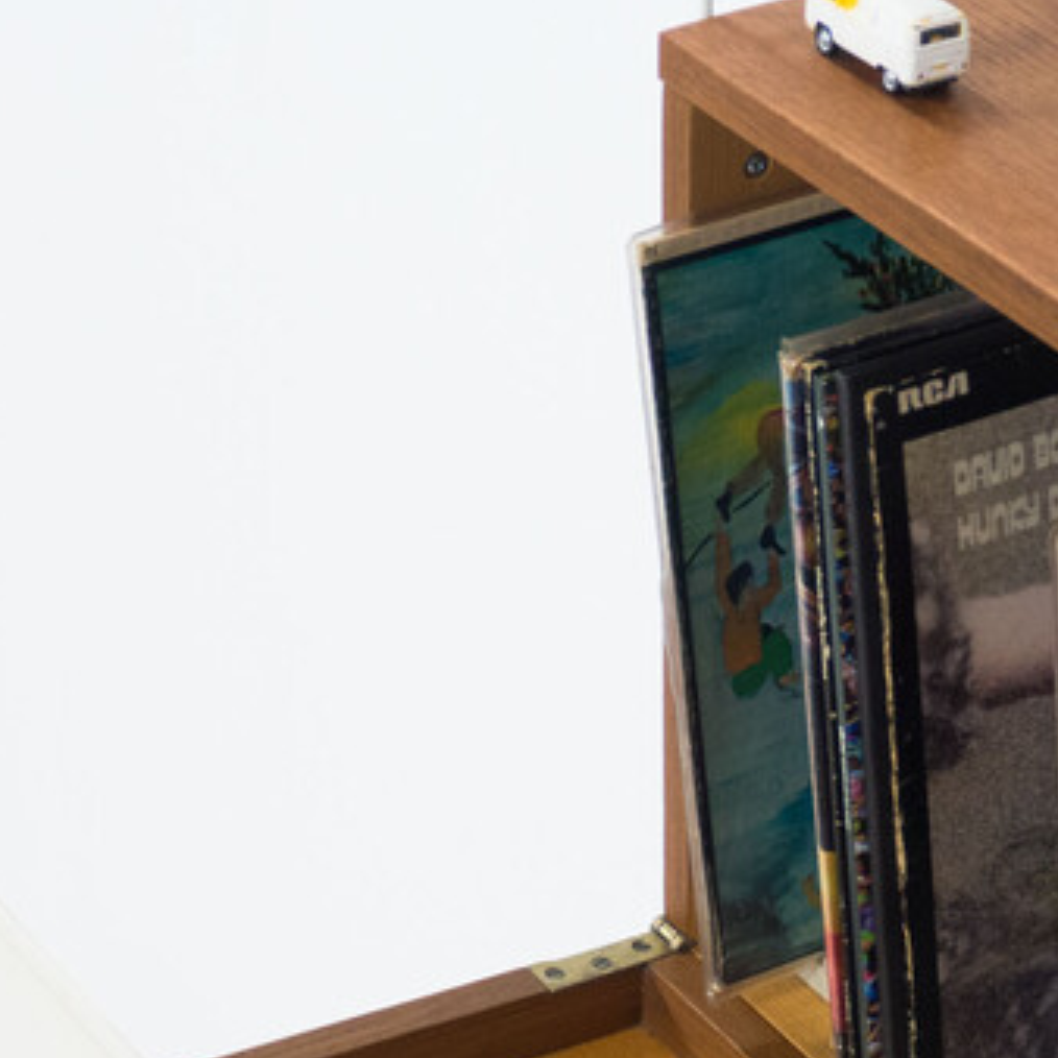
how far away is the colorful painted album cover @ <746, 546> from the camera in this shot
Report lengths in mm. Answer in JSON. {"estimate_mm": 2085}
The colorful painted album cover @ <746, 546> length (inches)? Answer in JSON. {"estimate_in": 11.3}
